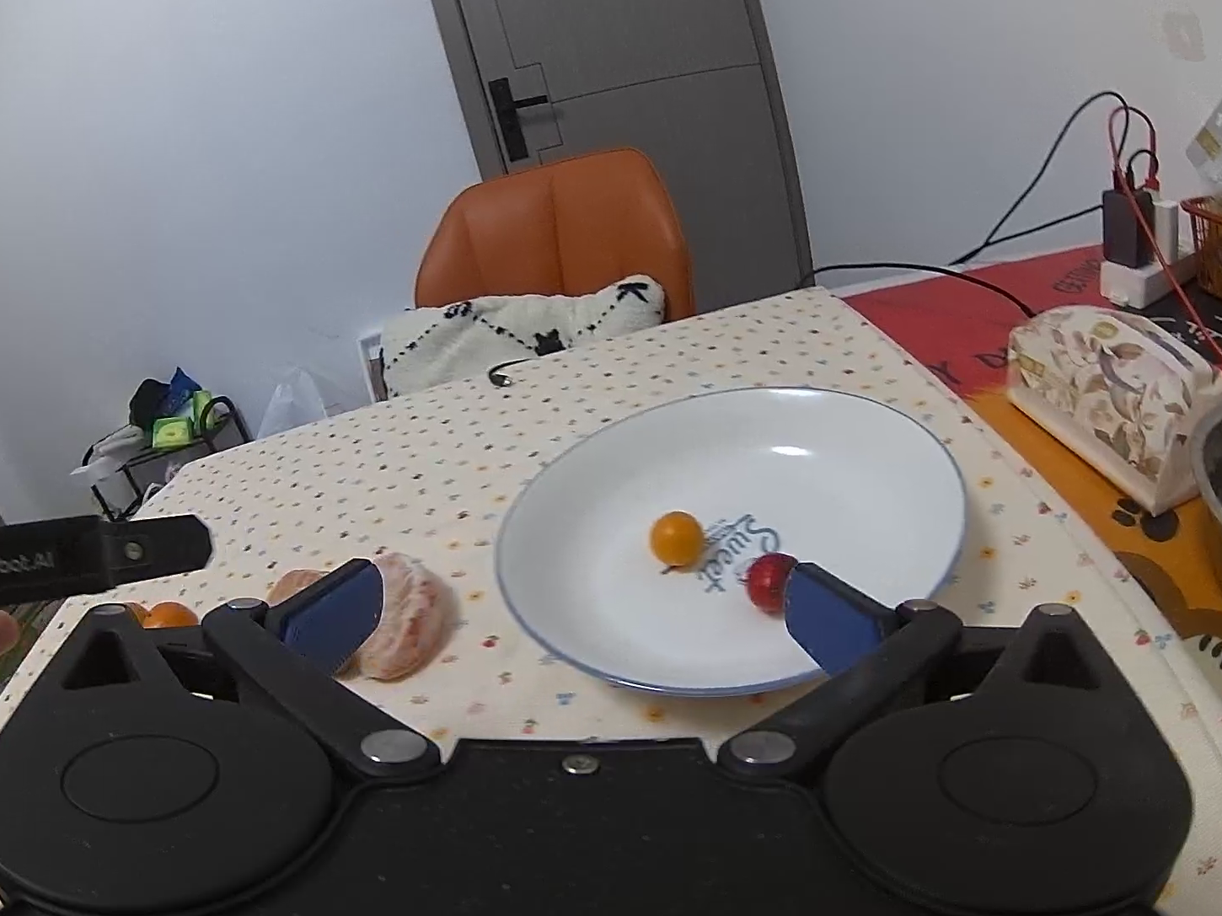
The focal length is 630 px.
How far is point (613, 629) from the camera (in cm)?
25.4
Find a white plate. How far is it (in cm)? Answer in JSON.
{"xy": [836, 480], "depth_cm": 29.0}
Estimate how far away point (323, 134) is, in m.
1.539
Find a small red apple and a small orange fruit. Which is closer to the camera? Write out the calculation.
Small red apple: pixel (765, 582), depth ≈ 22.9 cm
Small orange fruit: pixel (677, 537), depth ≈ 27.0 cm
Depths: 22.9 < 27.0
Closer to the camera: small red apple
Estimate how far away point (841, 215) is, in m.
1.455
